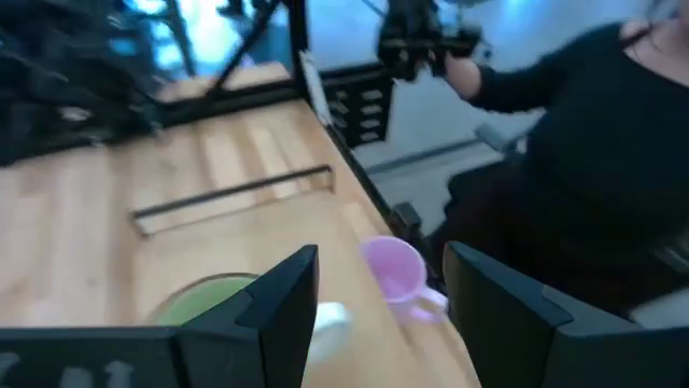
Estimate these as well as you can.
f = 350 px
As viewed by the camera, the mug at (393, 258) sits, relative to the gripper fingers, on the right.
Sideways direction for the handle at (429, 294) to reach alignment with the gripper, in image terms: left.
